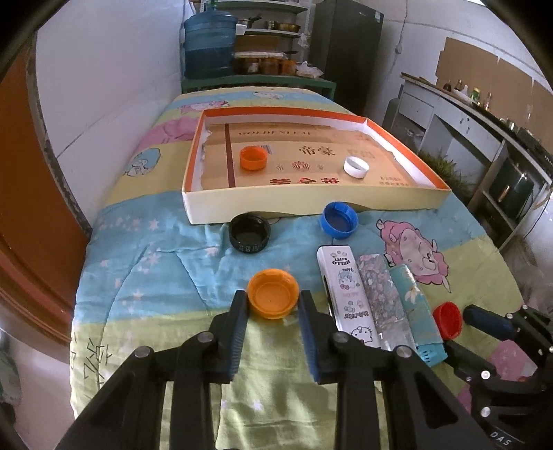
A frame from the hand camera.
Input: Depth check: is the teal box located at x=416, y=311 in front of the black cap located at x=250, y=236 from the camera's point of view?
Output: yes
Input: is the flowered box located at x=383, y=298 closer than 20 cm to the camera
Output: yes
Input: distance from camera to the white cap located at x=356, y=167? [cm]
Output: ~23.9 cm
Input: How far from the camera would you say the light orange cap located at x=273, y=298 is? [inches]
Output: ~4.9 in
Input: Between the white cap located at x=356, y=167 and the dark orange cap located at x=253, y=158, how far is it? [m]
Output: ~0.125 m
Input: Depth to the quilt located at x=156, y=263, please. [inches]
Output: ~5.4 in
